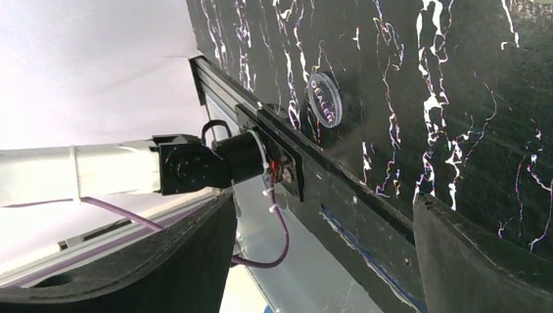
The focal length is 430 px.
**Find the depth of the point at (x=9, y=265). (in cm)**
82.2 centimetres

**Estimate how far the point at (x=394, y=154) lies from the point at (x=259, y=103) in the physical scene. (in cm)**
28.1 centimetres

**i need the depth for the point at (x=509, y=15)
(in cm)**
18.2 centimetres

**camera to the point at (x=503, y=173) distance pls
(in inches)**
8.6 inches

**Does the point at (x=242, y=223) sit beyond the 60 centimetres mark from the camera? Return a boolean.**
true

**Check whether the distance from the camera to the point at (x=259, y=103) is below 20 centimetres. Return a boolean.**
false

